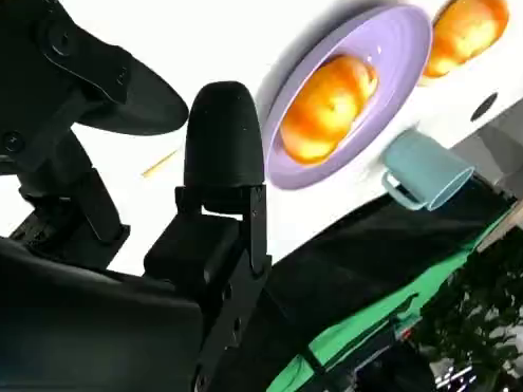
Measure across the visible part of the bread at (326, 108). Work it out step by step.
True size ≈ 9.8 cm
Edges: (292, 159), (359, 59)
Apparent size = √((359 - 292)² + (159 - 59)²) = 120 px
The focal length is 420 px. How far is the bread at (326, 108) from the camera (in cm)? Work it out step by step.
Depth = focal length · true size / apparent size = 420 · 9.8 / 120 = 34.3 cm
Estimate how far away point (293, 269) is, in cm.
102.4
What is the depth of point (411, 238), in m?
1.039
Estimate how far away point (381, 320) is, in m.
1.105
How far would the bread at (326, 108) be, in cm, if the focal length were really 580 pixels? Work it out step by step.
Depth = focal length · true size / apparent size = 580 · 9.8 / 120 = 47.4 cm
